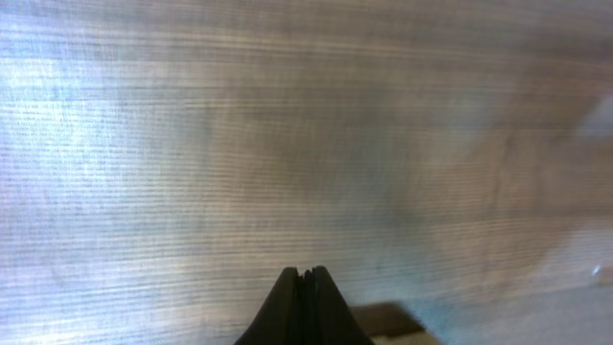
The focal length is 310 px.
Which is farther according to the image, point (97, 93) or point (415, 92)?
point (415, 92)

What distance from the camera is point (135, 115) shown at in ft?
0.394

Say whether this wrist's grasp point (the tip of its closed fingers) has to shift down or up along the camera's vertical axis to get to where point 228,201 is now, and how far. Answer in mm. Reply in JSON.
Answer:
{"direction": "up", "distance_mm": 22}

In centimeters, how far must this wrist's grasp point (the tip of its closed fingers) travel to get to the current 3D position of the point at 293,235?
5.2

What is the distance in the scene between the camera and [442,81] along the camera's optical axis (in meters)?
0.160

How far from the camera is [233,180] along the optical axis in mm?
135

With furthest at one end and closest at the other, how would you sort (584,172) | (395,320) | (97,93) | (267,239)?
(584,172)
(395,320)
(267,239)
(97,93)

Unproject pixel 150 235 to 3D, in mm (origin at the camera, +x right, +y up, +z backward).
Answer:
(-65, -25, -127)

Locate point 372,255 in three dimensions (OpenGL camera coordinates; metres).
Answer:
(0.033, -0.042, -0.161)

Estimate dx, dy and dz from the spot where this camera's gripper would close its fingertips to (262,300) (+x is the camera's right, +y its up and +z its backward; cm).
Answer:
(-2.0, -2.6, -5.1)

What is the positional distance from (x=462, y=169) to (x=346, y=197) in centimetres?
7.1

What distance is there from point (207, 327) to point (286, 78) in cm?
11.7

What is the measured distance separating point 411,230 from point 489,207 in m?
0.055

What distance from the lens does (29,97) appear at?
0.359 feet

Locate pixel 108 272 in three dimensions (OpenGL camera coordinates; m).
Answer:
(-0.080, -0.040, -0.124)

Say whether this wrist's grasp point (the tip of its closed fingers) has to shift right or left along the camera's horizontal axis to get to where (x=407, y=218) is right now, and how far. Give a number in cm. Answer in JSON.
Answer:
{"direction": "right", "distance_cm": 5.4}

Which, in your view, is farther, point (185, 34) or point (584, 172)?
point (584, 172)

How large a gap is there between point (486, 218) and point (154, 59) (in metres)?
0.189

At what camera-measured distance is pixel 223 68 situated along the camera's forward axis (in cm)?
12.8

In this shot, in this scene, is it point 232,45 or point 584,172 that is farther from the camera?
point 584,172

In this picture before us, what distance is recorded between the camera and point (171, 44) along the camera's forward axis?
0.121m

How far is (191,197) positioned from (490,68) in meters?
0.168

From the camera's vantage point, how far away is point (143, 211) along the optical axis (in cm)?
12.5

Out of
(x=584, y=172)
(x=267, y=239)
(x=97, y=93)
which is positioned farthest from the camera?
(x=584, y=172)

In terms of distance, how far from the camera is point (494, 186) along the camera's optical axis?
0.591ft

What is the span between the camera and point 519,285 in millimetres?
198

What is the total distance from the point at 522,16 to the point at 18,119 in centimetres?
24.0
